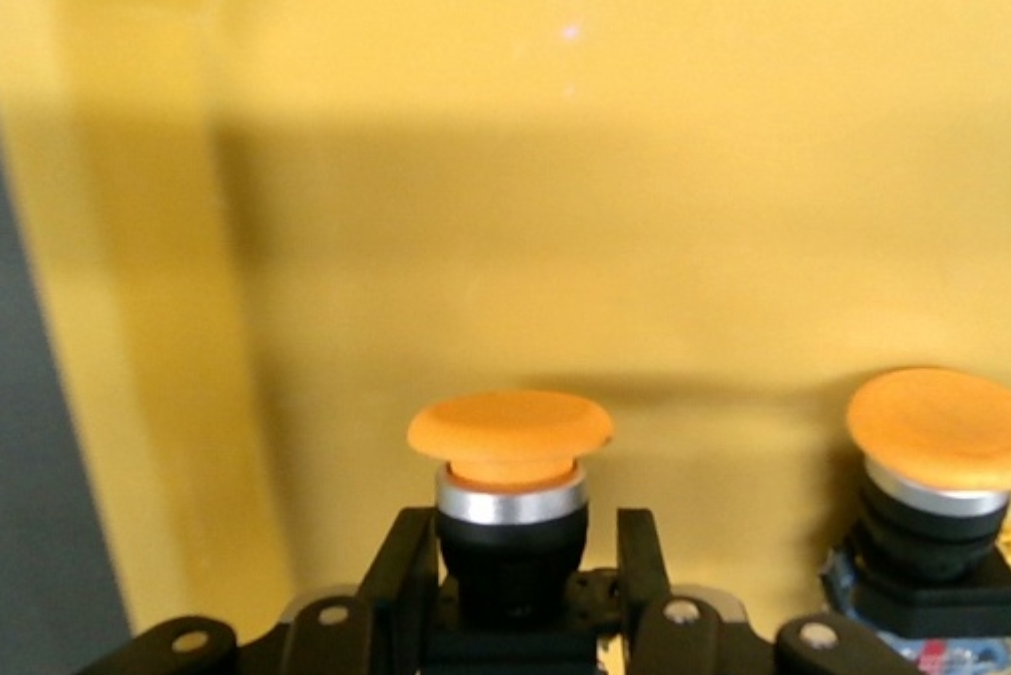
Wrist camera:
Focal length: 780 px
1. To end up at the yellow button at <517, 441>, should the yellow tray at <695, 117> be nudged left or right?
Left
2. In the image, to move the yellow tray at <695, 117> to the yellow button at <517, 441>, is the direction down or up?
Down
